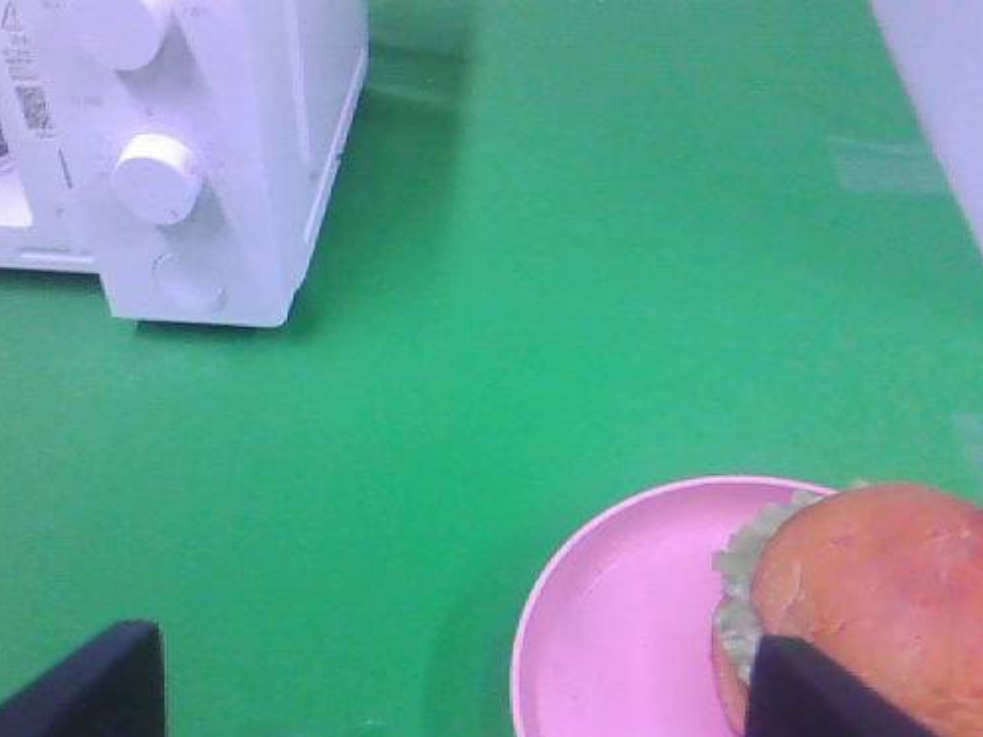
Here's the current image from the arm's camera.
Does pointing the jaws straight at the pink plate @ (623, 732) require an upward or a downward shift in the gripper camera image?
Needs to go down.
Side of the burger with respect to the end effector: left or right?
My answer: right.
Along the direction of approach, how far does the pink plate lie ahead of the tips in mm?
The pink plate is 222 millimetres ahead.
